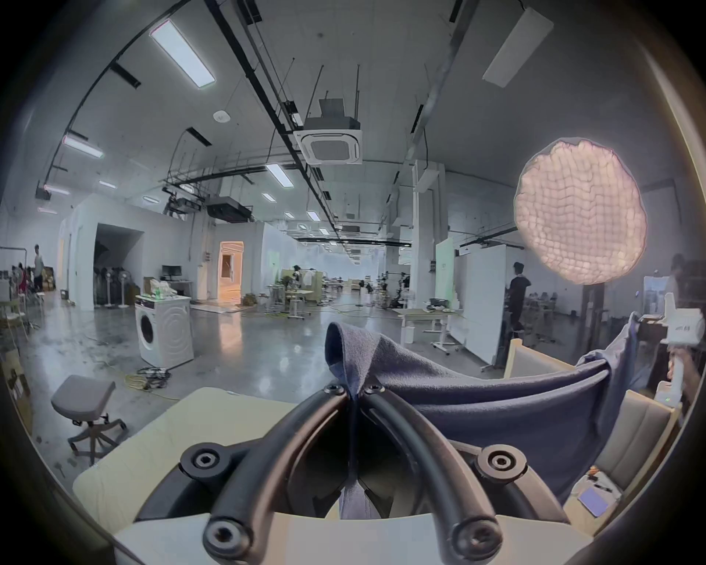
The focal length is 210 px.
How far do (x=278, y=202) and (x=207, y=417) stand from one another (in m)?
7.448

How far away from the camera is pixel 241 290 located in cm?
645.4

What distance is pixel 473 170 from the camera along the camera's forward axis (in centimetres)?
550.8

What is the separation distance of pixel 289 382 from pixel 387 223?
6364mm

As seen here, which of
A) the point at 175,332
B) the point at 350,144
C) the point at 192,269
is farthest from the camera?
the point at 192,269

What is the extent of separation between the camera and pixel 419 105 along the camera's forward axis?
3372 mm

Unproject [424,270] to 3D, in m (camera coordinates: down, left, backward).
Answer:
(-0.374, -2.064, -5.824)

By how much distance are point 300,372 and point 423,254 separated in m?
4.773

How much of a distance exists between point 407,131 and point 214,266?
24.323 ft

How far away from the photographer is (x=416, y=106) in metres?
3.427

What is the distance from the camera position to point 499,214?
6.052 meters

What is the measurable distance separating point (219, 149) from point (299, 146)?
159.23 inches

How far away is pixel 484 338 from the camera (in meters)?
2.809

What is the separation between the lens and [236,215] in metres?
6.104

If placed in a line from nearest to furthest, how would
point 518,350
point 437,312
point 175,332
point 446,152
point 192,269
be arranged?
point 518,350 → point 175,332 → point 437,312 → point 446,152 → point 192,269

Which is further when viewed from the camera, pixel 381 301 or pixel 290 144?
pixel 381 301

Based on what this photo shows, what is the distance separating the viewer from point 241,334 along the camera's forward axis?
12.172ft

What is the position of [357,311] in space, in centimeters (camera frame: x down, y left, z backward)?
(88.8, -13.3, -670.8)

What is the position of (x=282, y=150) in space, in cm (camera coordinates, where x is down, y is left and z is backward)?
(-334.3, 179.2, -439.3)

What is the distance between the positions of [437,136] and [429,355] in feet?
17.267

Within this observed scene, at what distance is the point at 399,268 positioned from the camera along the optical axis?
7.076 meters

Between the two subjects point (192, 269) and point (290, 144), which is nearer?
point (290, 144)

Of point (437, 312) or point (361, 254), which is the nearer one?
point (437, 312)
